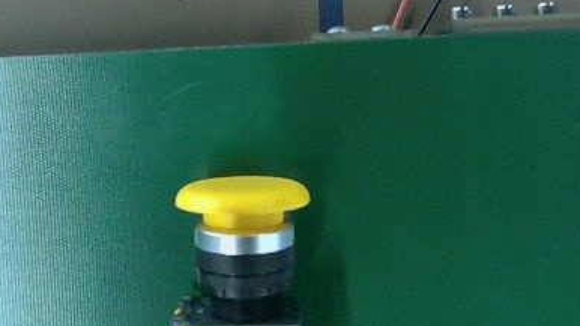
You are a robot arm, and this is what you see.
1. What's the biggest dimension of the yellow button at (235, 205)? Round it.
About 4 centimetres
